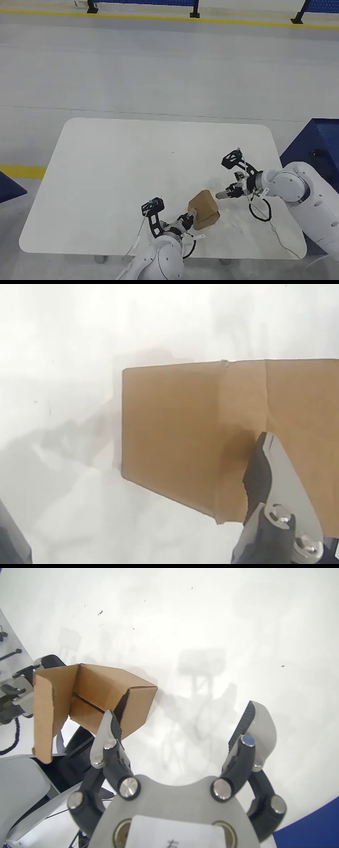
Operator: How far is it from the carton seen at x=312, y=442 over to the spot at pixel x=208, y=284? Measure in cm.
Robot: ~16.4 centimetres
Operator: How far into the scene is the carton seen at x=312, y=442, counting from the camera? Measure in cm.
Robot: That's 14.1 centimetres.
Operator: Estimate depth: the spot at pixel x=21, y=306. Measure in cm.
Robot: Roughly 13.3 centimetres from the viewpoint.
